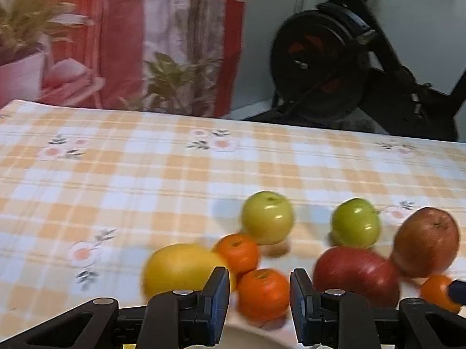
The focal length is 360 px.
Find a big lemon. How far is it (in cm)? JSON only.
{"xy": [182, 265], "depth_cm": 22.6}
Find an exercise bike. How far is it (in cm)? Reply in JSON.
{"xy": [323, 75], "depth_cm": 138.1}
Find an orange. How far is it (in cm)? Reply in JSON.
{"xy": [264, 290], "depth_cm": 24.6}
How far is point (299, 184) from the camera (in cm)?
40.5
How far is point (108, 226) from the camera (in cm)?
31.1
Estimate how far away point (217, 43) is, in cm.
94.5
